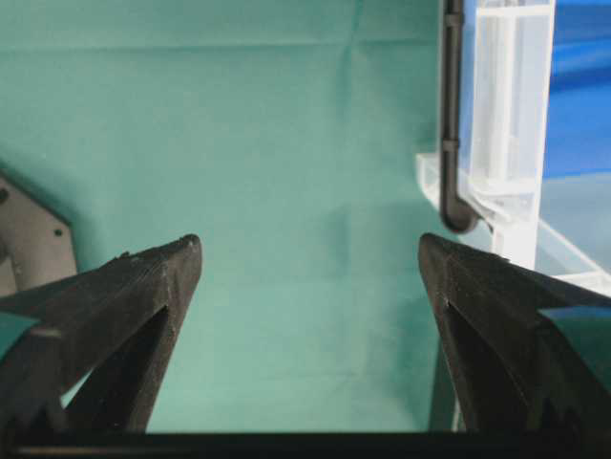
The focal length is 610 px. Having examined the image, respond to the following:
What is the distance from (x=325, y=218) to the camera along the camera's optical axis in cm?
41.9

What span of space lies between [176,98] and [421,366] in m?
0.269

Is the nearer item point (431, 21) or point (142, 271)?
point (142, 271)

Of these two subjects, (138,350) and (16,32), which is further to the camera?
(16,32)

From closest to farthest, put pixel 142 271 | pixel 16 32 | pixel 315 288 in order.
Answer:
1. pixel 142 271
2. pixel 16 32
3. pixel 315 288

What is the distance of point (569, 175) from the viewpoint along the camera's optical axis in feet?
1.340

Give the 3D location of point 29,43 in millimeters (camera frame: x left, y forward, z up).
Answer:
(161, 364, 109)

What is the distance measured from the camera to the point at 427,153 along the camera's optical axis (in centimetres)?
40.7

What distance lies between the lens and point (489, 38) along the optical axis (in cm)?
23.5

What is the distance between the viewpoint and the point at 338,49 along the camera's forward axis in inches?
15.01

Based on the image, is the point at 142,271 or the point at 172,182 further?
the point at 172,182

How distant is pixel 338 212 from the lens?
1.372ft

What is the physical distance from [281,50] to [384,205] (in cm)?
12.5

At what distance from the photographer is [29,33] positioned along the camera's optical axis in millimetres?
363

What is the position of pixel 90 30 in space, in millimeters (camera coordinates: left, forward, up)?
(124, 365, 117)

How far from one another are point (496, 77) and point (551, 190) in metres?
0.198

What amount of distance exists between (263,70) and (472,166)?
0.561ft

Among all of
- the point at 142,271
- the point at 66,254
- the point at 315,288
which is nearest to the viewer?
the point at 142,271

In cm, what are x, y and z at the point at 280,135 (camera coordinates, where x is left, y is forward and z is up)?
(1.0, 39.6, 5.8)

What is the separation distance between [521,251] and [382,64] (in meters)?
0.175

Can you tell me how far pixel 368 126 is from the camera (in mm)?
400

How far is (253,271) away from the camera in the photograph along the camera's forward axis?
42.7 centimetres

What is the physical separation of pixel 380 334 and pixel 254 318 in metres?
0.095
